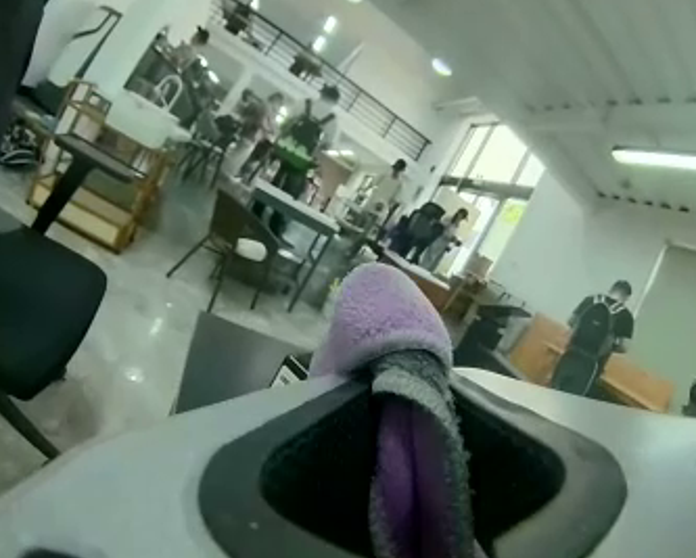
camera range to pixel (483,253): 5.08 m
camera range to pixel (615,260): 3.31 m
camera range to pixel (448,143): 5.18 m
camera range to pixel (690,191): 2.12 m
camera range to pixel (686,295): 2.53 m
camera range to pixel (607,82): 1.72 m
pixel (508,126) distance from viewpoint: 2.90 m
